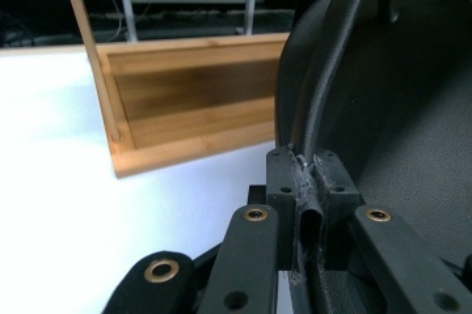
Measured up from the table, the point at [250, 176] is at 0 millimeters.
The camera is 192 millimeters above the table.
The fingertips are 110 millimeters off the table.
